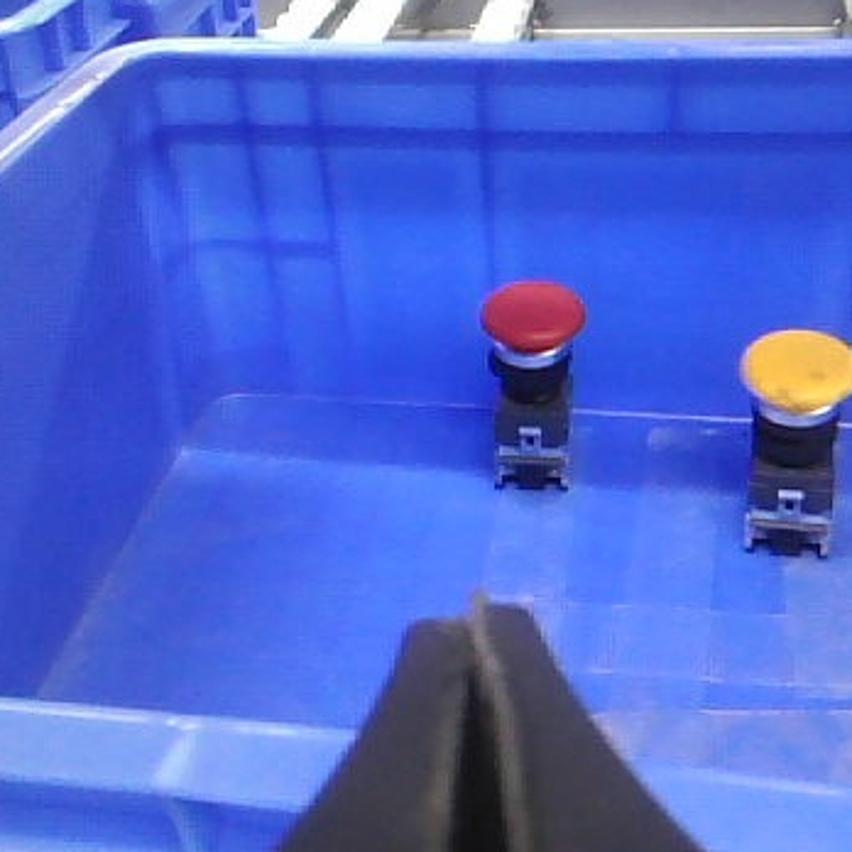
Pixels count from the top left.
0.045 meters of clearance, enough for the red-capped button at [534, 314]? yes
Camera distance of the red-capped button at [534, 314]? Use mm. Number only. 414
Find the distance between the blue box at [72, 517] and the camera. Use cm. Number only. 39.8
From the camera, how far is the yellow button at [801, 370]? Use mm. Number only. 379
